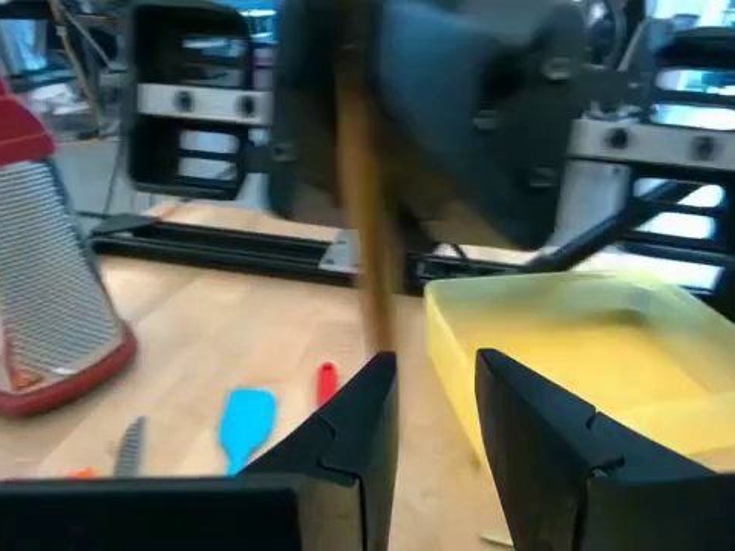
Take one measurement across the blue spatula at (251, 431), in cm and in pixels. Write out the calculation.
Physical size ≈ 4.2 cm
Edge pixels: (219, 426), (271, 435)
Size in the image = √((271 − 219)² + (435 − 426)²) = 53 px
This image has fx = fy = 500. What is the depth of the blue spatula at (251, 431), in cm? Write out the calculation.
Depth = focal length × physical size ÷ size in the image = 500 × 4.2 ÷ 53 = 39.6 cm
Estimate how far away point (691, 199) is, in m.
0.142
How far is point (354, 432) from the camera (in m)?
0.069
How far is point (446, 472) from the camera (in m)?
0.357
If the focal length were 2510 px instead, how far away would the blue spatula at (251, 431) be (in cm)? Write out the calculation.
Depth = focal length × physical size ÷ size in the image = 2510 × 4.2 ÷ 53 = 198.9 cm
